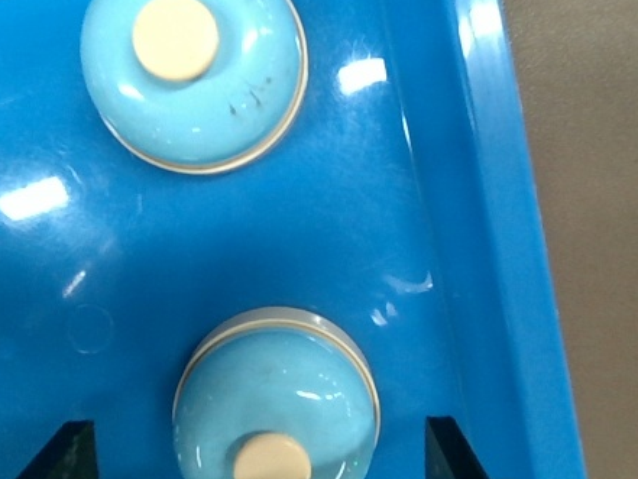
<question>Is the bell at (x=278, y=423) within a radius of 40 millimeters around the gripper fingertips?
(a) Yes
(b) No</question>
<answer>a</answer>
